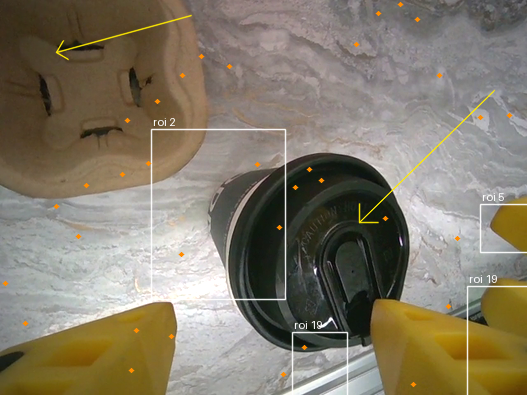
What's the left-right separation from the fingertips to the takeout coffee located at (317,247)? That's 1.8cm right.
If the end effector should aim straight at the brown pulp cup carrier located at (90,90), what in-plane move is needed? It needs 10.2cm left and 4.9cm up.
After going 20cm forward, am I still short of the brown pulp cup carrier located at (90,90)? No
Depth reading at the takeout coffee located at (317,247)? 12.6cm.
